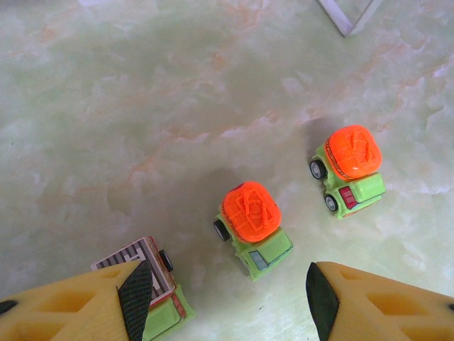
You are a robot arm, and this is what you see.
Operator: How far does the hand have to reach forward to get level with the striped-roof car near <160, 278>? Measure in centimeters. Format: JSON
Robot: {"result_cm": 1.6}
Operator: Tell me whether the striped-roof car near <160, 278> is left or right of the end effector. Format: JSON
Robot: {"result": "left"}
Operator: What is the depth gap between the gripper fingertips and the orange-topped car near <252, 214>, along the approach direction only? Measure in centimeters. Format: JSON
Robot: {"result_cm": 4.1}
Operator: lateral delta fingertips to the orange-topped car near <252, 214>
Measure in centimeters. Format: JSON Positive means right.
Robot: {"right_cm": 1.1}
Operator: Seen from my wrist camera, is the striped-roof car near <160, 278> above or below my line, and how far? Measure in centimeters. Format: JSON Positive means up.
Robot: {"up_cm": -3.1}
